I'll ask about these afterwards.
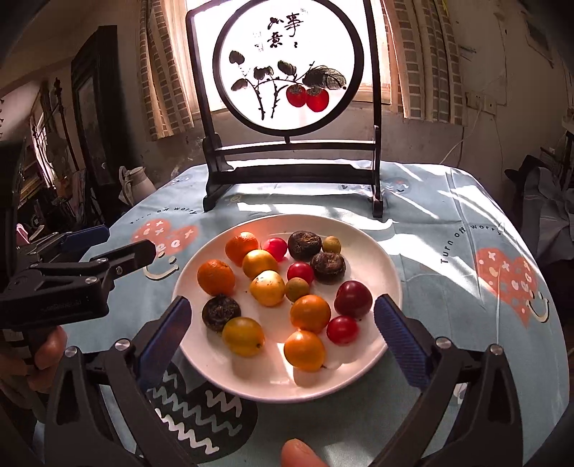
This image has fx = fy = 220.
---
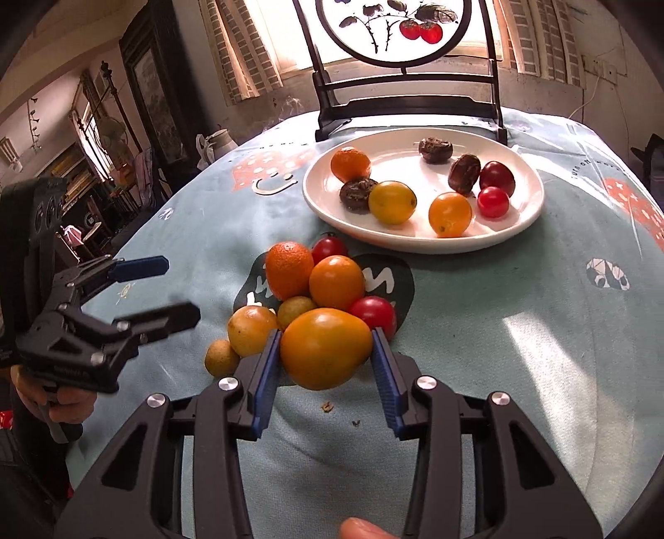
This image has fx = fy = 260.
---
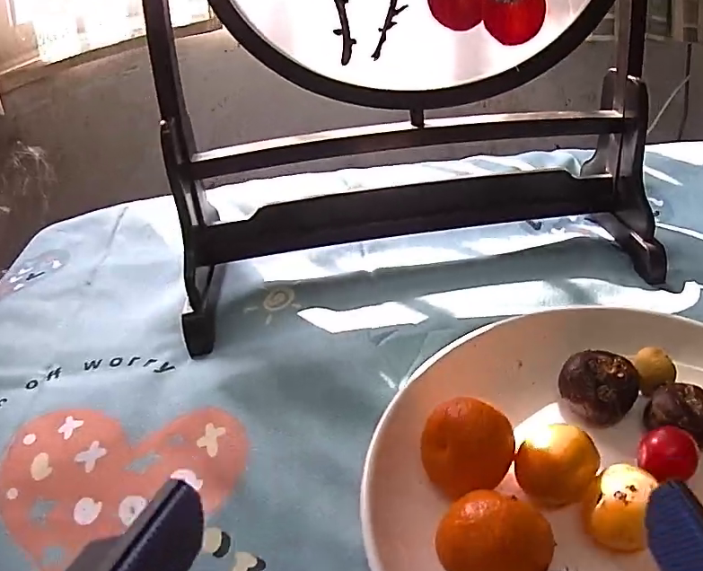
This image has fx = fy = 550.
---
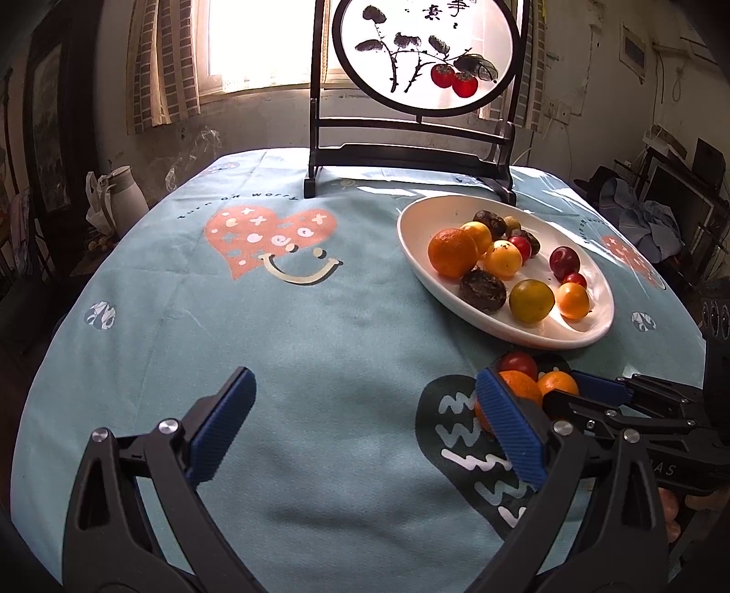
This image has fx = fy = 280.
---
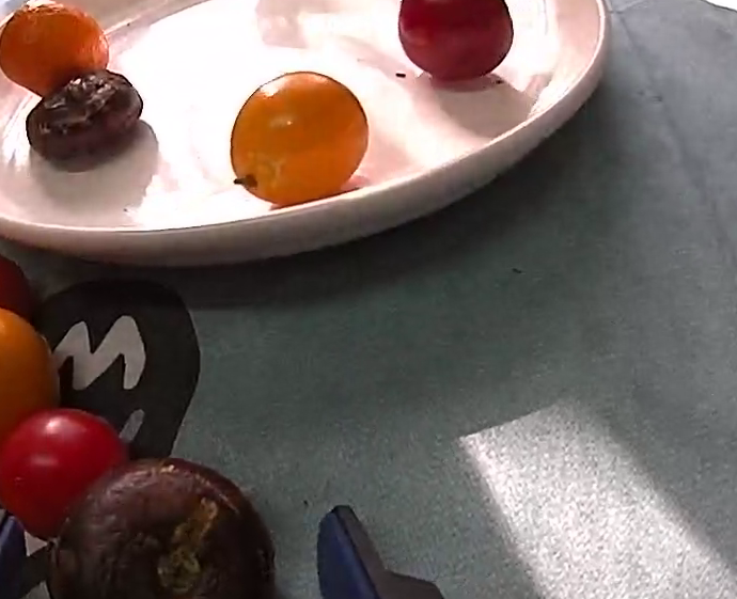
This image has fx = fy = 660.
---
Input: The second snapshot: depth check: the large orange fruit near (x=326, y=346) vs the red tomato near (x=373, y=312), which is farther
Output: the red tomato
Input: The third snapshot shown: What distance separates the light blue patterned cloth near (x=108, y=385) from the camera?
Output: 33.4 centimetres
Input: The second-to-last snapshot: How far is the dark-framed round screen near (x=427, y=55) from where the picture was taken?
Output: 31.9 centimetres
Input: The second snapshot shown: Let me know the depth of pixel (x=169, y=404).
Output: 6.2 centimetres
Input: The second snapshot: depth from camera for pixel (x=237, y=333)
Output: 15.0 centimetres
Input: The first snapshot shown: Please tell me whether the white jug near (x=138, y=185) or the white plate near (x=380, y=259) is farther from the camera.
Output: the white jug
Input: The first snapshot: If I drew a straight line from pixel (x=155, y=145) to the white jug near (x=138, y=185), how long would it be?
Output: 52.6 centimetres
